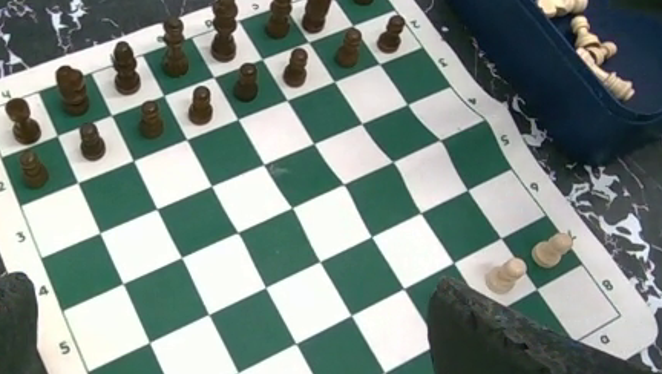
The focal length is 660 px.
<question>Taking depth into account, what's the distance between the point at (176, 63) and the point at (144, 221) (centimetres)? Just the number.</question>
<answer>11.2</answer>
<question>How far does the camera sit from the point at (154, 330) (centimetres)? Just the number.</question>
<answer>36.0</answer>
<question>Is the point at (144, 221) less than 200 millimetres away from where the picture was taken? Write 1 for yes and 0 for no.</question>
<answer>0</answer>
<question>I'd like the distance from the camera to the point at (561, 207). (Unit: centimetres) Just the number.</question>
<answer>44.8</answer>
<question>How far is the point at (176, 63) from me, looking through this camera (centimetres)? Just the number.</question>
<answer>43.2</answer>
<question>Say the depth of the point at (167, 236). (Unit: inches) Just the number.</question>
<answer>15.2</answer>
